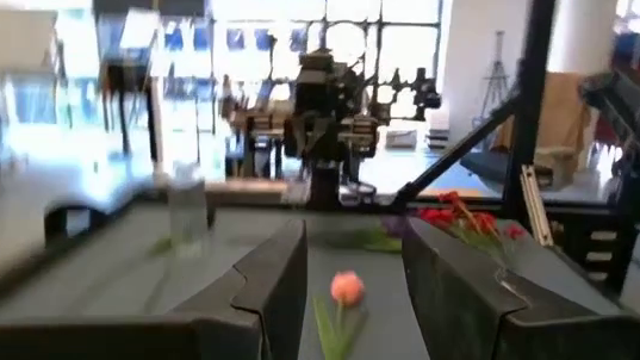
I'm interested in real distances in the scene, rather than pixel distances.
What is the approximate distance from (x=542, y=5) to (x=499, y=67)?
3.659 meters

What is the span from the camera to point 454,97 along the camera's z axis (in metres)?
3.981

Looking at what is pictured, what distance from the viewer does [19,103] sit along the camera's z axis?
3.852m

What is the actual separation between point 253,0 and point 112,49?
1549 mm

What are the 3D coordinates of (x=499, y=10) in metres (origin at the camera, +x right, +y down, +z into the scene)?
(1.803, -1.703, 3.800)

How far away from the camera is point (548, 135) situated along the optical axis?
2268mm

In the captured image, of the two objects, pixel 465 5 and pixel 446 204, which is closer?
pixel 446 204

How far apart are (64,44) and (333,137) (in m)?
4.421

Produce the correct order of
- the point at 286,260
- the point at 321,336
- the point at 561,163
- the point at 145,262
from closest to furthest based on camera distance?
1. the point at 286,260
2. the point at 321,336
3. the point at 145,262
4. the point at 561,163

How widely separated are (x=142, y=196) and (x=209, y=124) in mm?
3460

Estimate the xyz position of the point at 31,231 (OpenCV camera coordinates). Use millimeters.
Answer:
(-1879, 337, 2497)

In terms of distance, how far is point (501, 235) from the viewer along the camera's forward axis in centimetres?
64.0

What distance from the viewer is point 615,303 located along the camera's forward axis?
0.464m

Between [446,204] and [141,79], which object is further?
[141,79]

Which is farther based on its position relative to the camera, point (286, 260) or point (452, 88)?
point (452, 88)

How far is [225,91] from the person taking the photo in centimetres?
402.8

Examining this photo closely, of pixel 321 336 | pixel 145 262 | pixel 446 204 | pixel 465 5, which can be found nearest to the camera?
pixel 321 336

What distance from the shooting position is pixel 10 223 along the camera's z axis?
8.512ft

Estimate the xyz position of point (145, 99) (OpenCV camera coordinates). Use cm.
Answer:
(-174.6, -80.9, 383.9)

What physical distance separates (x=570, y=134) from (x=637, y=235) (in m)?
1.799

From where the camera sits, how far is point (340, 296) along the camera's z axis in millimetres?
453

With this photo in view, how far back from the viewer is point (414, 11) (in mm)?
3915

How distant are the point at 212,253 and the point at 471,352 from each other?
21.34 inches
